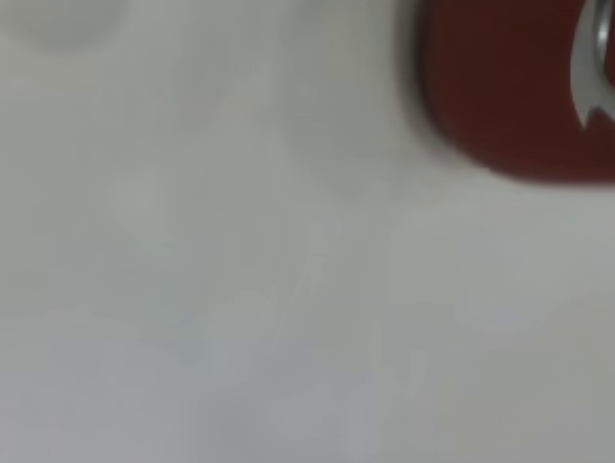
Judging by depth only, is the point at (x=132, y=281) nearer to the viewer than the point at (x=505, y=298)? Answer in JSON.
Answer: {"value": true}
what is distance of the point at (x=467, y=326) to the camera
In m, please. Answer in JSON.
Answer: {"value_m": 0.440}
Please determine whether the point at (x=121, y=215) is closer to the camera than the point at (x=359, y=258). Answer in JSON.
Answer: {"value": true}
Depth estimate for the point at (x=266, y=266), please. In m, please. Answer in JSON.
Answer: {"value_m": 0.358}
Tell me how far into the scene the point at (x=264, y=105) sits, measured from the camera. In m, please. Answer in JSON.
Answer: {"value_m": 0.350}
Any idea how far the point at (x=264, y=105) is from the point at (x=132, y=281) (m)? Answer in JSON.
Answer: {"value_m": 0.063}
